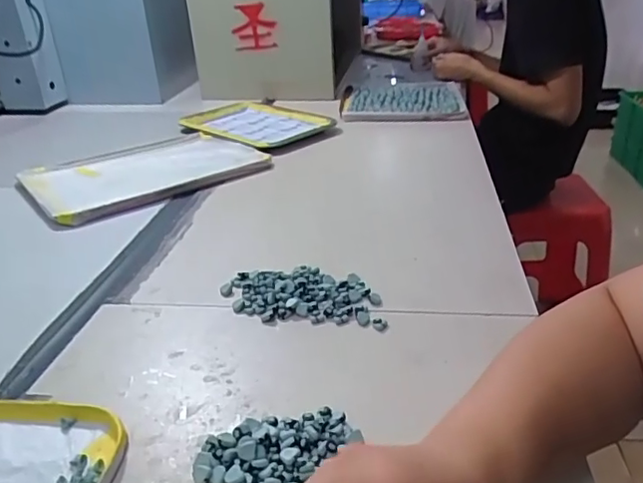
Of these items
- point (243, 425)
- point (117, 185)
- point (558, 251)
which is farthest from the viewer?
point (558, 251)

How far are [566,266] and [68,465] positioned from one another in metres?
1.600

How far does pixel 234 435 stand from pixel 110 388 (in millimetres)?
113

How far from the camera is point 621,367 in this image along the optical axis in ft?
1.113

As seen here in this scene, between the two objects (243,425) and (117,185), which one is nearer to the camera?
(243,425)

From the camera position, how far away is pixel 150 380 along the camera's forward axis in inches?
17.33

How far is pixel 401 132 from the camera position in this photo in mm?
1064

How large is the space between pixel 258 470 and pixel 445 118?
84.8 centimetres

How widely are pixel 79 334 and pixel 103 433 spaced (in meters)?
0.132

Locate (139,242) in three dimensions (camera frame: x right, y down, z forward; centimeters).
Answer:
(-20.8, 0.2, 65.5)

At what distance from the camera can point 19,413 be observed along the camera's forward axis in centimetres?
40.7

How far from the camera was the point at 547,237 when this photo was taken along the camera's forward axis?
142.1 cm

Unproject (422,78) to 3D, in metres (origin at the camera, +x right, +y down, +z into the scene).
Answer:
(0.249, -0.402, 1.364)

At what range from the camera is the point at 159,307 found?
1.720 feet

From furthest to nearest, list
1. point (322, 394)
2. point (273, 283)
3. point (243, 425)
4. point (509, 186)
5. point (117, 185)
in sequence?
1. point (509, 186)
2. point (117, 185)
3. point (273, 283)
4. point (322, 394)
5. point (243, 425)

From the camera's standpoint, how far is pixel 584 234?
1.369 metres

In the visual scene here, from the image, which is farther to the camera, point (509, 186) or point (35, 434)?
point (509, 186)

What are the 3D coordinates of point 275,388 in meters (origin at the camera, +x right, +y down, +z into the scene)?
(-0.034, 0.110, 0.422)

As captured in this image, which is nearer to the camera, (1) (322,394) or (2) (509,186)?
(1) (322,394)

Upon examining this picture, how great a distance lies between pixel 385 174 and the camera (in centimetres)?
107.9

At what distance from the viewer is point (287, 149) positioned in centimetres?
91.9

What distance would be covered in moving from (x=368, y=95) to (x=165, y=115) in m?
0.430

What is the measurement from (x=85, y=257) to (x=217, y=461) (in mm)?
475
